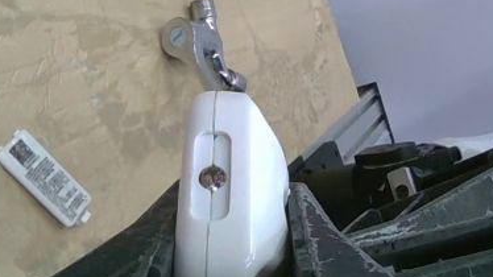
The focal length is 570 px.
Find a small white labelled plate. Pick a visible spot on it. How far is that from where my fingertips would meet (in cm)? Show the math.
Where the fingertips would meet: pixel (244, 191), depth ~ 14.8 cm
Small white labelled plate: pixel (44, 177), depth ~ 30.4 cm
Ahead = object depth - fingertip depth = 30.4 - 14.8 = 15.6 cm
Right of the fingertips ~ -11.7 cm
Down from the fingertips ~ 1.8 cm
Straight-line distance = sqrt(ahead**2 + right**2 + down**2) = sqrt(15.6**2 + (-11.7)**2 + 1.8**2) = 19.6 cm
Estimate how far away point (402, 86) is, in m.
0.784
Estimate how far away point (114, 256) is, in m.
0.092
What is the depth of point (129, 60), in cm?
39.2
